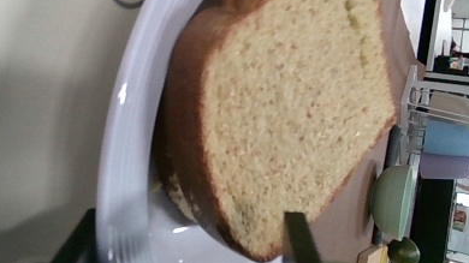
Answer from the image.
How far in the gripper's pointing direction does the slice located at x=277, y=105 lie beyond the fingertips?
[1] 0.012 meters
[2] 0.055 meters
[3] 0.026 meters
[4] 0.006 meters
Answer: [3]
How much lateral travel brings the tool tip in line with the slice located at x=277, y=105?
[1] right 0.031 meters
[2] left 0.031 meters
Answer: [1]
